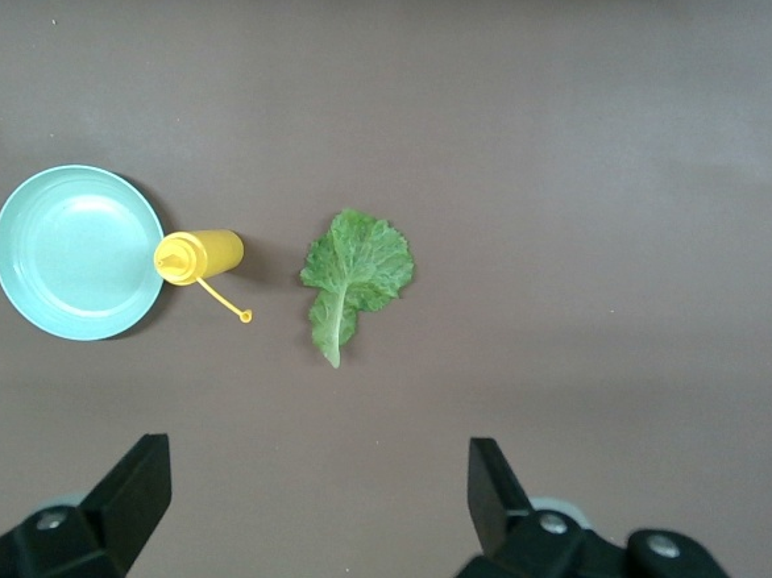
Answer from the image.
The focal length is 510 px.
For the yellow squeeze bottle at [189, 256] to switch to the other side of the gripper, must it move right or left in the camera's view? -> Right.
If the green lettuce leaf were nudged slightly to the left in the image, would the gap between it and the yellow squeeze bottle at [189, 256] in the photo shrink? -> Yes.
